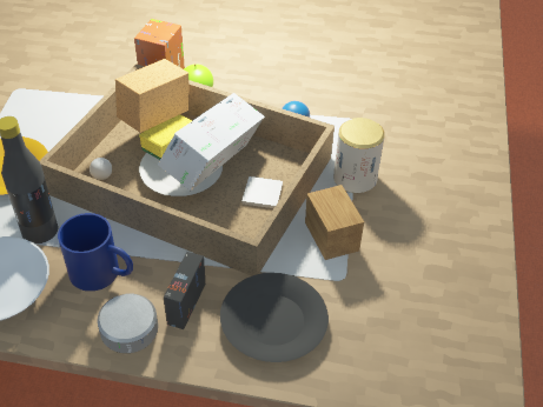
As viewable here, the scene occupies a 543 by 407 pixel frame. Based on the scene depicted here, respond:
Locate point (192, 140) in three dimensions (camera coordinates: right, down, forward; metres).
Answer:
(-0.123, -0.098, 1.178)

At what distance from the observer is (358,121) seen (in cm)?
125.1

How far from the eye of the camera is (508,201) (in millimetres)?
1288

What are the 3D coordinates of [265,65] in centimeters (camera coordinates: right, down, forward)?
(-1.2, -28.0, 153.6)

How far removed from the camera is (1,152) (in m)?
1.33

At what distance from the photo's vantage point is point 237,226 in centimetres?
123.1

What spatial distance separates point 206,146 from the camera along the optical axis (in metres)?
1.19

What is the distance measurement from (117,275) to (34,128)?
398 mm

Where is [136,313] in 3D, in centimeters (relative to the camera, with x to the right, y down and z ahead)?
(-19.3, 15.7, 107.3)

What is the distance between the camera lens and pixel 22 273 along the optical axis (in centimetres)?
115.5

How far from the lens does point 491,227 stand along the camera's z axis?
1247mm

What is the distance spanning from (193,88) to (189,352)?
0.52 metres

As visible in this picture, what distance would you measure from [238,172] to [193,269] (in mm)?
281

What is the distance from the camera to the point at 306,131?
4.330 feet

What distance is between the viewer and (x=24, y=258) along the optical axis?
1.16m
